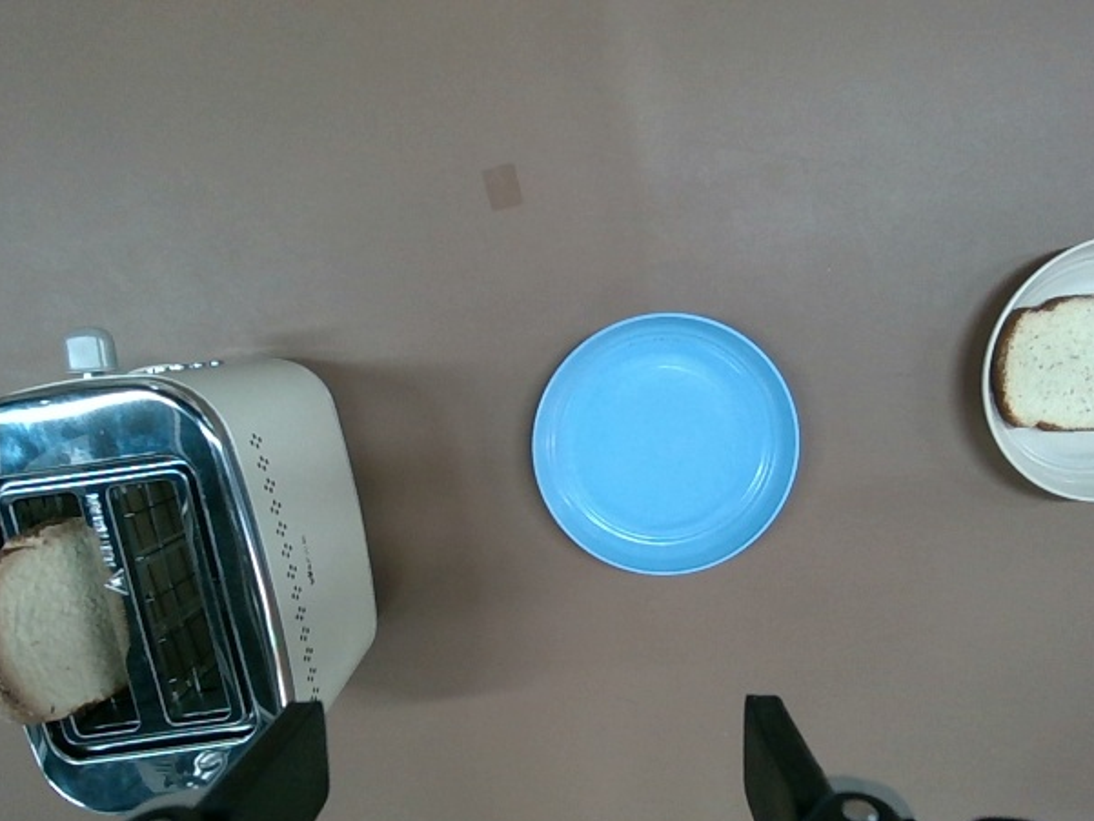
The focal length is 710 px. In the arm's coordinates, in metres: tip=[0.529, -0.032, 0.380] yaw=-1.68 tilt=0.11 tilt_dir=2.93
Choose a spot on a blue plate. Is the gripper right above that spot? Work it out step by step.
Blue plate: pixel (665, 446)
Spot straight below the gripper: (576, 429)
Gap right in the picture ≈ 0.067 m
Gap up in the picture ≈ -0.016 m
Picture right, in the arm's axes = (cos(yaw), sin(yaw)) = (cos(-1.68), sin(-1.68)) = (-0.109, -0.994)
Picture up, in the arm's axes = (-sin(yaw), cos(yaw)) = (0.994, -0.109)
Move = gap right × picture right + gap up × picture up = 0.067 × (-0.109, -0.994) + (-0.016) × (0.994, -0.109) = (-0.023, -0.065) m
Target = tip + move = (0.529, -0.032) + (-0.023, -0.065) = (0.506, -0.097) m
Length of the move = √((-0.023)² + (-0.065)²) = 0.069 m
Lined up (within 0.02 m)? 0.069 ≥ 0.02, so no
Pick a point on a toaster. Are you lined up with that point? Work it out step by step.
Toaster: pixel (204, 468)
Spot straight below the gripper: (576, 429)
Gap right in the picture ≈ -0.191 m
Gap up in the picture ≈ 0.013 m (measured in the arm's xy plane; from this camera angle, the point appears below the landing spot)
Picture right, in the arm's axes = (cos(yaw), sin(yaw)) = (cos(-1.68), sin(-1.68)) = (-0.109, -0.994)
Picture up, in the arm's axes = (-sin(yaw), cos(yaw)) = (0.994, -0.109)
Move = gap right × picture right + gap up × picture up = -0.191 × (-0.109, -0.994) + 0.013 × (0.994, -0.109) = (0.034, 0.188) m
Target = tip + move = (0.529, -0.032) + (0.034, 0.188) = (0.563, 0.156) m
Length of the move = √(0.034² + 0.188²) = 0.191 m
Lined up (within 0.02 m)? 0.191 ≥ 0.02, so no
